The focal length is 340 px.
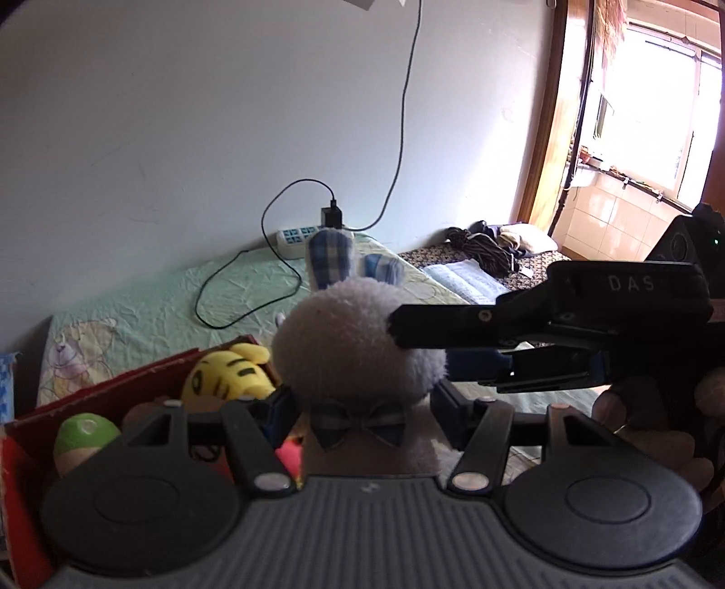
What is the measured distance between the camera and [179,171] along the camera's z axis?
1.746ft

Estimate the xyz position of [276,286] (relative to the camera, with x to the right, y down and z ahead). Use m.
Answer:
(-0.182, -0.028, 0.614)

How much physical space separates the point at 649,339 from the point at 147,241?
2.399 ft

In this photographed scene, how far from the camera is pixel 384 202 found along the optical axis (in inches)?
35.72

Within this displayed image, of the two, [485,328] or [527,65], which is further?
[527,65]

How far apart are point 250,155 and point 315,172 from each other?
0.546 feet

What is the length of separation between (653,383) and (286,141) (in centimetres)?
72.4

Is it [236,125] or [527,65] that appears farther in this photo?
[527,65]

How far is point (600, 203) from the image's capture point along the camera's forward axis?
211.2cm

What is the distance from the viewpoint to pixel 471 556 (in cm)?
4.1

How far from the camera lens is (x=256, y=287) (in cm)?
60.6

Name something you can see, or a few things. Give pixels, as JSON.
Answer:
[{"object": "blown-out window", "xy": [653, 113]}]

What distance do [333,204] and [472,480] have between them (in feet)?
2.242

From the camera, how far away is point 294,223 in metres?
0.762

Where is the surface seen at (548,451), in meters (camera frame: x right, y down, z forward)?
(0.044, 0.037, 0.070)

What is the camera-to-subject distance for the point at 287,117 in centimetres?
61.5

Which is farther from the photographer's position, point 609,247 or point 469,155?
point 609,247

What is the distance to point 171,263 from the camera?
61.1cm
